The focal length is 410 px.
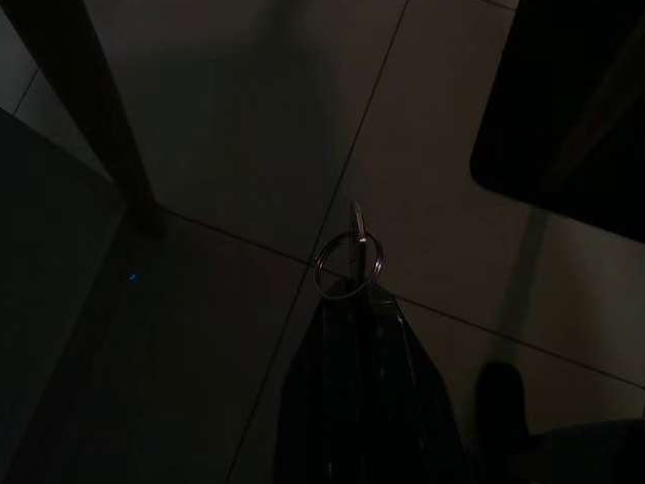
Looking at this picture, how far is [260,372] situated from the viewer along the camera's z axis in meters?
0.64

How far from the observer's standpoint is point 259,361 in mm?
643

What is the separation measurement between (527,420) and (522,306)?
0.575 feet

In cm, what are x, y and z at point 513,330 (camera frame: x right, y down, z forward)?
(30.8, 14.2, 65.0)

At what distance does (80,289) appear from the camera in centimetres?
54.8

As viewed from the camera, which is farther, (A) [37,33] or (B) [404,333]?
(A) [37,33]

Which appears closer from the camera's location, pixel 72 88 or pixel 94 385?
pixel 72 88

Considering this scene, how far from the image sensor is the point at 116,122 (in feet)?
1.28

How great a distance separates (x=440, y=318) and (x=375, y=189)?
0.782 feet

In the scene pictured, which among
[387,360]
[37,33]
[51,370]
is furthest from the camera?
[51,370]

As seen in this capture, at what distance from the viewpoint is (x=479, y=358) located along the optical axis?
25.32 inches

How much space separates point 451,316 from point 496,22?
558 millimetres

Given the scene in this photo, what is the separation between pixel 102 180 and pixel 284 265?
0.29 metres

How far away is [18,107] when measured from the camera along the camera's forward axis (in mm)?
743

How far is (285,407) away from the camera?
74 mm

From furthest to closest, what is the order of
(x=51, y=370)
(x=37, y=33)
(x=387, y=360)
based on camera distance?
1. (x=51, y=370)
2. (x=37, y=33)
3. (x=387, y=360)

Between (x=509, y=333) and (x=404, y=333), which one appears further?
(x=509, y=333)

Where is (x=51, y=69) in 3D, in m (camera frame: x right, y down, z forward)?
(-0.208, -0.133, 0.309)

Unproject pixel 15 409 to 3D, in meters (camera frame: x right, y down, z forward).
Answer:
(-0.379, 0.207, 0.497)

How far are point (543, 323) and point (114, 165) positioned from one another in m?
0.66

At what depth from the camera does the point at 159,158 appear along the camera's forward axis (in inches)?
28.03

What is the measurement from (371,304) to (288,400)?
0.03 meters

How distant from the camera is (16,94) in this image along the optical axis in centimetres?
74.9
